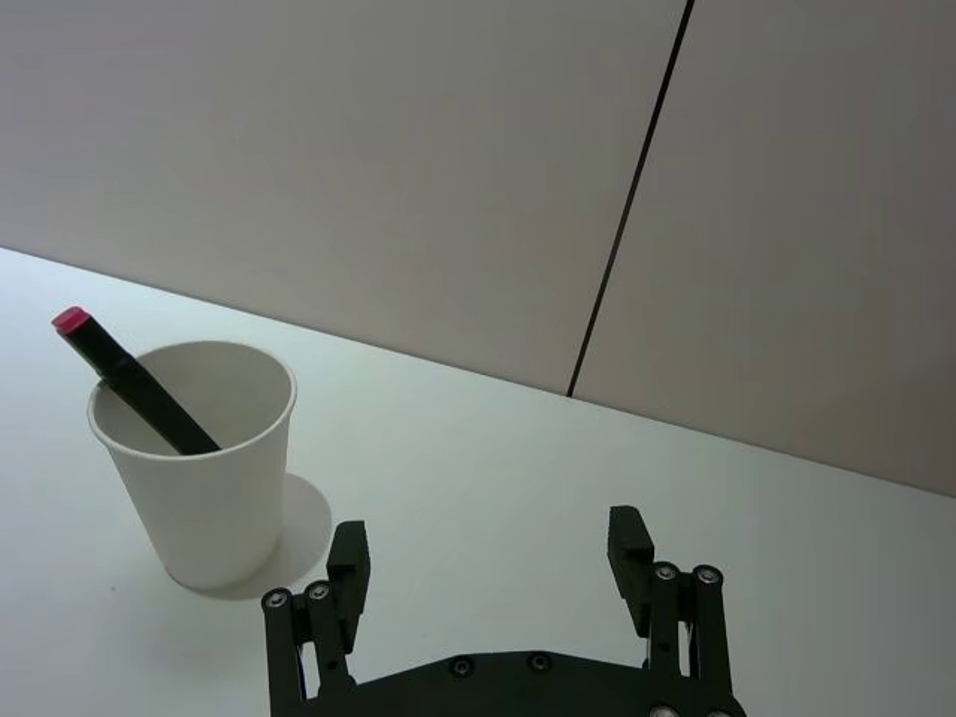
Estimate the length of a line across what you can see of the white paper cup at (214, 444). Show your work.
Actual size ≈ 12.7 cm
Edges: (164, 348), (271, 553)
Apparent size = √((271 - 164)² + (553 - 348)²) = 231 px
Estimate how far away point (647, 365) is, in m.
0.47
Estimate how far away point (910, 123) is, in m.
0.33
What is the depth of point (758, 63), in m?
0.34
